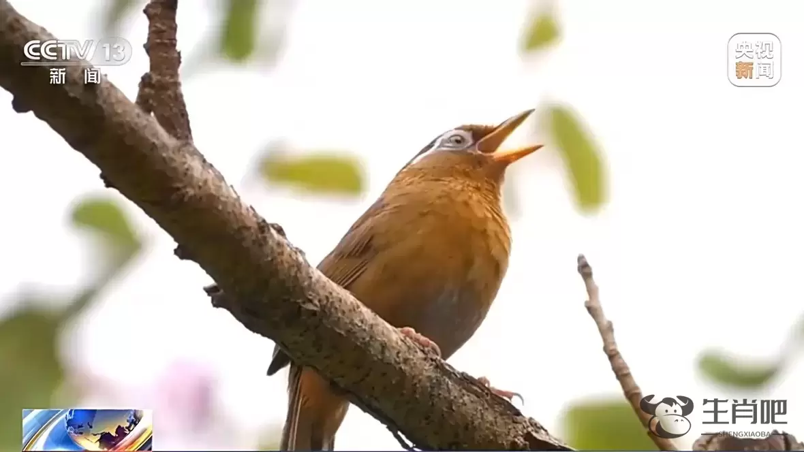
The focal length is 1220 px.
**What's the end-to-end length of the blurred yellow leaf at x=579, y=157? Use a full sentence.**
The maximum extent of the blurred yellow leaf at x=579, y=157 is roughly 55 mm.

